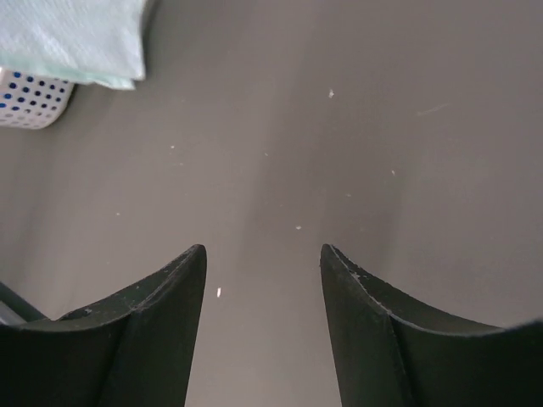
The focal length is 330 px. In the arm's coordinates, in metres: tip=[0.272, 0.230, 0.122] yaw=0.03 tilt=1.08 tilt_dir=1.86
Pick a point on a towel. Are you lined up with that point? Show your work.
Towel: pixel (81, 41)
Spot straight below the gripper: (326, 254)
Error right in the image: about -0.208 m
Error up in the image: about 0.190 m
Image right, in the arm's axes = (cos(yaw), sin(yaw)) = (cos(0.03), sin(0.03)) = (1.000, 0.030)
Image up, in the arm's axes = (-sin(yaw), cos(yaw)) = (-0.030, 1.000)
Move = error right * image right + error up * image up = -0.208 * (1.000, 0.030) + 0.190 * (-0.030, 1.000) = (-0.214, 0.184) m
New position = tip + move = (0.272, 0.230) + (-0.214, 0.184) = (0.058, 0.414) m
Length of the move = sqrt((-0.214)^2 + 0.184^2) = 0.282 m
Lined up (within 0.02 m)? 0.282 >= 0.02, so no
